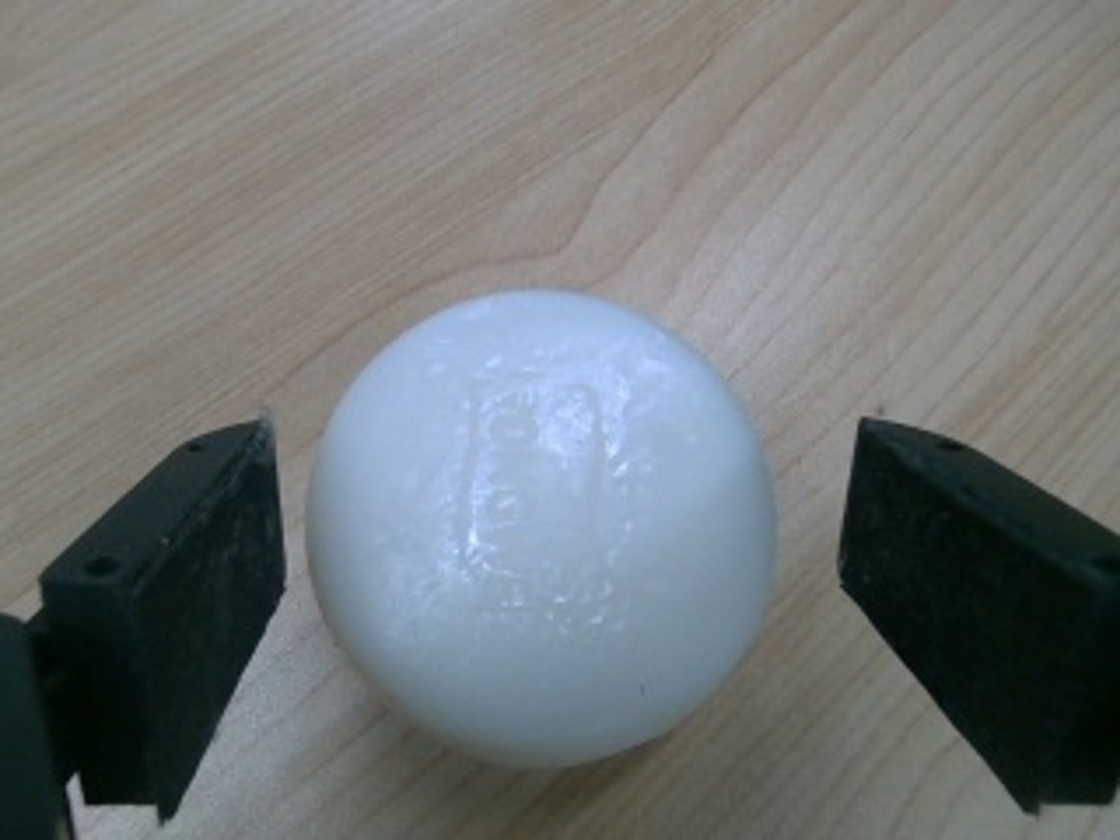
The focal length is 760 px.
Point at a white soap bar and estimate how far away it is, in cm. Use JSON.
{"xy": [540, 516], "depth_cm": 9.6}
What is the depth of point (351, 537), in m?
0.097
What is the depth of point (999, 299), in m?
0.143
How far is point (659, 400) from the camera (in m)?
0.101
